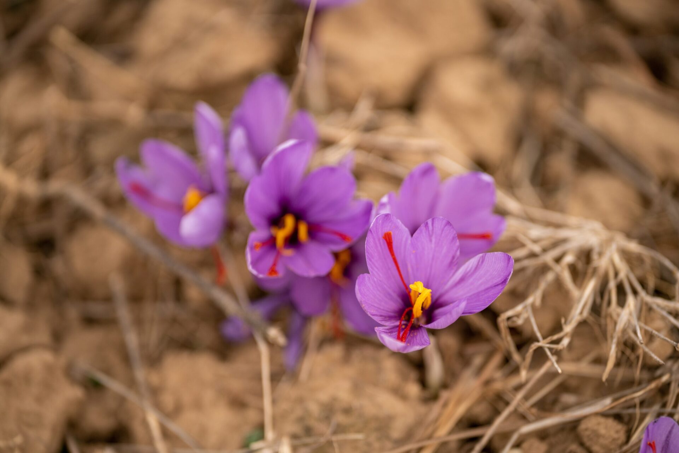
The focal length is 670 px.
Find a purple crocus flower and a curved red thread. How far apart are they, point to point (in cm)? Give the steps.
Purple crocus flower: pixel (424, 280), depth ~ 19.3 cm
Curved red thread: pixel (393, 257), depth ~ 18.8 cm
Offset in the image plane ~ 1.1 cm
Depth offset = 19.3 - 18.8 = 0.5 cm
Straight-line distance = sqrt(offset in the image plane**2 + depth offset**2) = sqrt(1.1**2 + 0.5**2) = 1.2 cm
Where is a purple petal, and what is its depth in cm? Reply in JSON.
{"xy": [211, 144], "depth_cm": 23.2}
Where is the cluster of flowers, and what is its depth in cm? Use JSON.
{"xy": [328, 227], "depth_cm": 21.6}
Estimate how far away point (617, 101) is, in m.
0.311
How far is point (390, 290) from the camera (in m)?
0.190
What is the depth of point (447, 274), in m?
0.191
